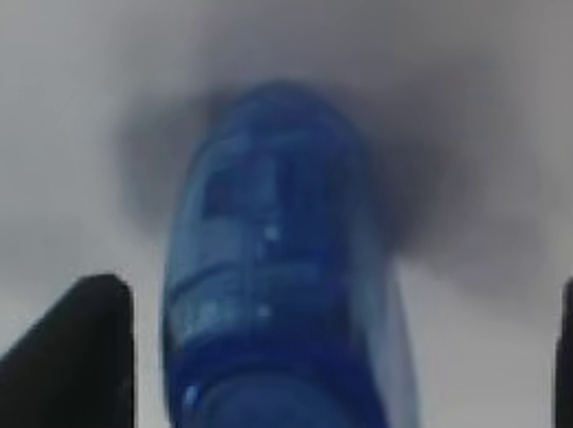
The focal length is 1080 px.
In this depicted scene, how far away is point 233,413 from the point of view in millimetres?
91

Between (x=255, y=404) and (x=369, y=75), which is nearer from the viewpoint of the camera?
(x=255, y=404)

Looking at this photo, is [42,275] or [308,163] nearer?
[308,163]

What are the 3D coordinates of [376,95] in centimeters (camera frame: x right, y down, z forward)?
(1.0, -1.2, 11.3)

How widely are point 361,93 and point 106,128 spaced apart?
0.028 meters

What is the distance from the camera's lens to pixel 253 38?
0.359ft

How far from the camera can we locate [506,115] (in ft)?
0.375

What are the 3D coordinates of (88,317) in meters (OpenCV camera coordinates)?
(-0.019, 0.010, 0.109)

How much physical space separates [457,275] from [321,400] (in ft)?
0.143

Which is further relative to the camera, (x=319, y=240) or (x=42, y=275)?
(x=42, y=275)

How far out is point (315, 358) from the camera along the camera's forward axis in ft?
0.293

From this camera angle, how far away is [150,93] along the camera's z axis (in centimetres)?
11.5

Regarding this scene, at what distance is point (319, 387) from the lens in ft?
0.294

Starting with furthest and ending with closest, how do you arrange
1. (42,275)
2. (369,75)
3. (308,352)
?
(42,275) > (369,75) > (308,352)

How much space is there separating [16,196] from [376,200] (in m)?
0.041

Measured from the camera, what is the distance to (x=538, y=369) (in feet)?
0.457

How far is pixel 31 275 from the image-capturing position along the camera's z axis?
132 millimetres

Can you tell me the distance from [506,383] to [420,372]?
1.1 centimetres

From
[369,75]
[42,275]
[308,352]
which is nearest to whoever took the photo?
[308,352]

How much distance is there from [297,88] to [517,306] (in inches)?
1.62

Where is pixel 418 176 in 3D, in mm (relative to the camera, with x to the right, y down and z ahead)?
(15, -4, 120)

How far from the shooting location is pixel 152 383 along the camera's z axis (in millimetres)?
143
